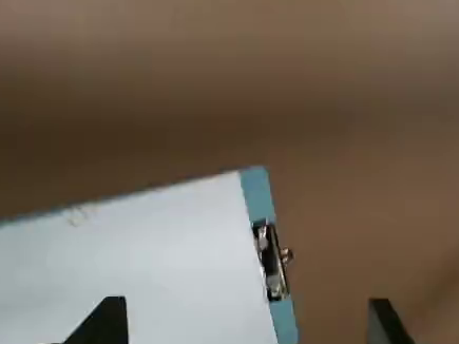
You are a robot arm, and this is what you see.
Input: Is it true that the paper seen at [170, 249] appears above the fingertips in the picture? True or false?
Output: true
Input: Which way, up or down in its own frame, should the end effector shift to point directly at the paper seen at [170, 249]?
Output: down
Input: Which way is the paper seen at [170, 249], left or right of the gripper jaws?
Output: left
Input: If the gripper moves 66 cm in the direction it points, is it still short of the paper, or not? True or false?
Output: false
